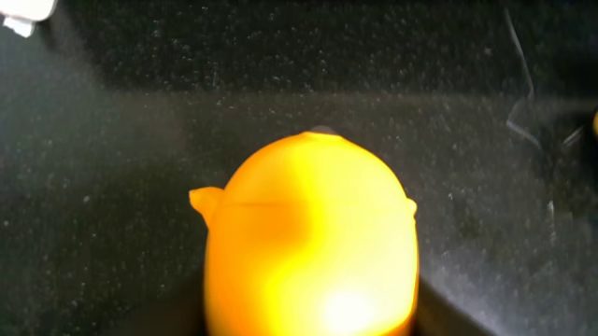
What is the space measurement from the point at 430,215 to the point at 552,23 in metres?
0.184

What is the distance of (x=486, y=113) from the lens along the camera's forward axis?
0.211 metres

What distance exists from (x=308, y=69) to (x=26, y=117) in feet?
0.701

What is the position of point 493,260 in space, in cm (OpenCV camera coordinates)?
(12.2, 5.6, 18.2)

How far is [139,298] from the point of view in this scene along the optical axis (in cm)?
18.2

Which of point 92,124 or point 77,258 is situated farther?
point 92,124

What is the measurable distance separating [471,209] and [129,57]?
0.892 feet

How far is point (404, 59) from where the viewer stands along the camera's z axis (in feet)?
0.744

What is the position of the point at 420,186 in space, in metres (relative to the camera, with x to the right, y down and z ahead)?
(0.083, 0.011, 0.197)

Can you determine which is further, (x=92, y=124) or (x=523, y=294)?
(x=92, y=124)

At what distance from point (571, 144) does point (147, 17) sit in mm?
331

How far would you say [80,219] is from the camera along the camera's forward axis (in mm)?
198

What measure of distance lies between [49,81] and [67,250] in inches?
5.31

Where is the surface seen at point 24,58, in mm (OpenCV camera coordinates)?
(-214, -89, 241)

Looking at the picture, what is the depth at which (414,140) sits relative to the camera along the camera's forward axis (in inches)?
8.15

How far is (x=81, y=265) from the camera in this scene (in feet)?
0.620

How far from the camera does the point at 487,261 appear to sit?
0.597ft

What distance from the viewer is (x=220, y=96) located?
22.3 centimetres

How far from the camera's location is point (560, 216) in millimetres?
189

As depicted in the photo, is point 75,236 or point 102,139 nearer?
point 75,236

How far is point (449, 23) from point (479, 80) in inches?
2.10
